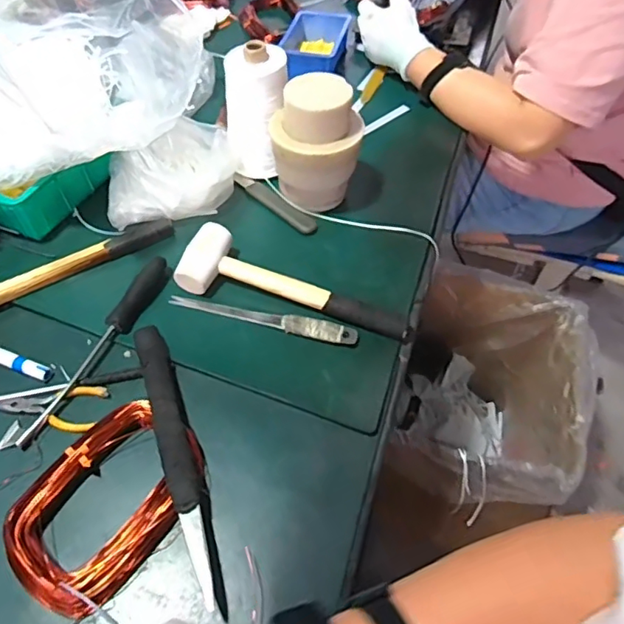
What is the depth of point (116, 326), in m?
0.571
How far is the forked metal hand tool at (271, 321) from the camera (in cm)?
59.2
